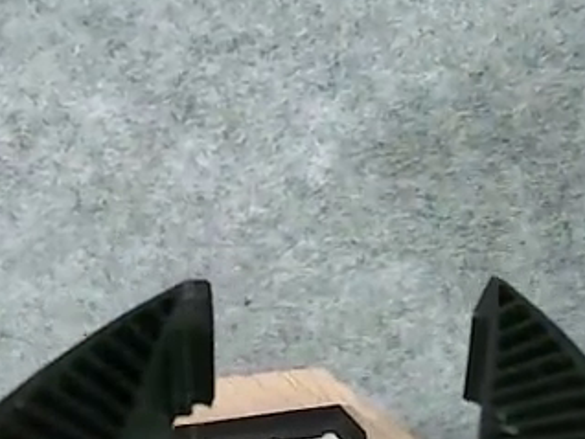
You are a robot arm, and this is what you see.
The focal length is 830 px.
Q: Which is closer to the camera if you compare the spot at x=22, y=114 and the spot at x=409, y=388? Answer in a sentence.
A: The nearer one is the spot at x=22, y=114.
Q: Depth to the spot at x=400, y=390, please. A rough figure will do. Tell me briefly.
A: Roughly 24 cm.
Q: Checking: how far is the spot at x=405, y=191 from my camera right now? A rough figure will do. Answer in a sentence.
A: It's about 20 cm away.
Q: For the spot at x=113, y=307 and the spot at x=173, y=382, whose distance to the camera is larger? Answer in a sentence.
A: The spot at x=113, y=307, it's more distant.
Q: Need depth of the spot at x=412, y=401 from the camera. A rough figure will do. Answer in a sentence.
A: I'd say 24 cm.
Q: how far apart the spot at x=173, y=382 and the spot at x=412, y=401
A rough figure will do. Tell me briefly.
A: Approximately 13 cm.
